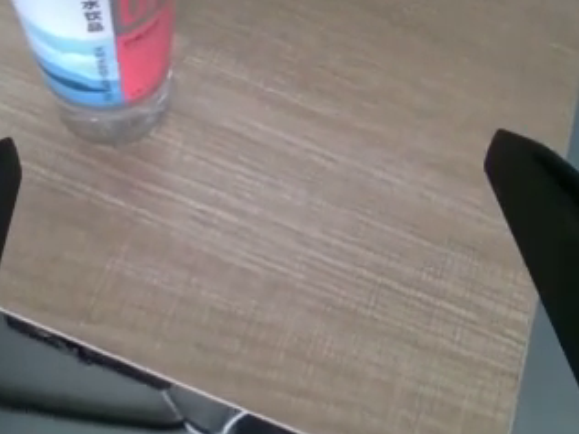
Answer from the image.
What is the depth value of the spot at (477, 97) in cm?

roughly 32.9 centimetres

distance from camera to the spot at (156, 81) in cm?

roughly 24.4 centimetres

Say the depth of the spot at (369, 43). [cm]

roughly 32.4 centimetres

